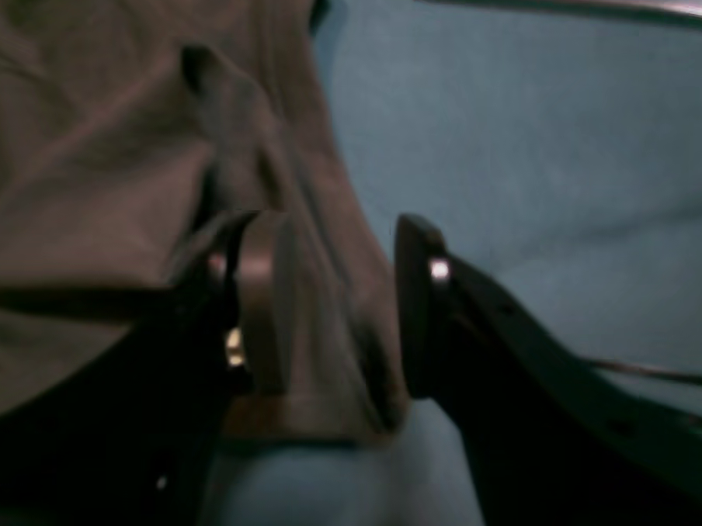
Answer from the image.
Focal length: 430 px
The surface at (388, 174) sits 158 millimetres from the camera.
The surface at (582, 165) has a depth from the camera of 140 millimetres.
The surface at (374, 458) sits 155 millimetres from the camera.
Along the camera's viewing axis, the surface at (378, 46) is 161 millimetres out.
